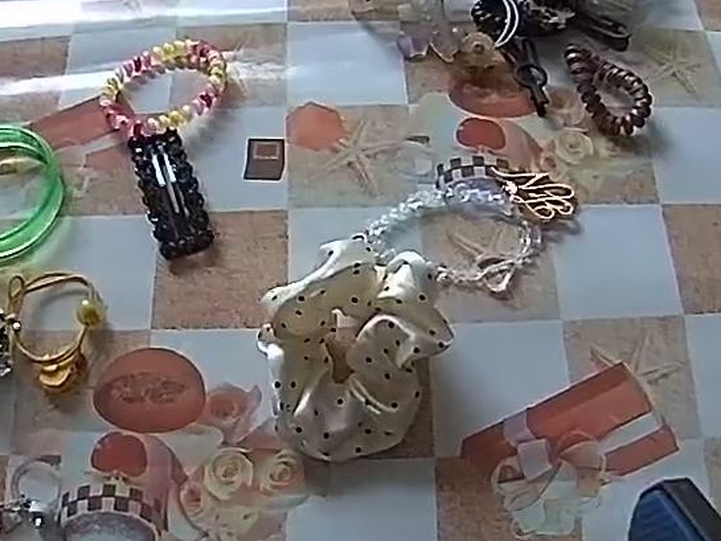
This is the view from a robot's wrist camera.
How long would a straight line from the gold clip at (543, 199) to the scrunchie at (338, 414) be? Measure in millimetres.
roughly 158 mm
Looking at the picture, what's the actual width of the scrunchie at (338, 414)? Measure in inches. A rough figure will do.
roughly 3 in
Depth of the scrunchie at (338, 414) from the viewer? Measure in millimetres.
roughly 346 mm
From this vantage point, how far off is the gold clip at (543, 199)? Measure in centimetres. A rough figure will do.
roughly 40 cm
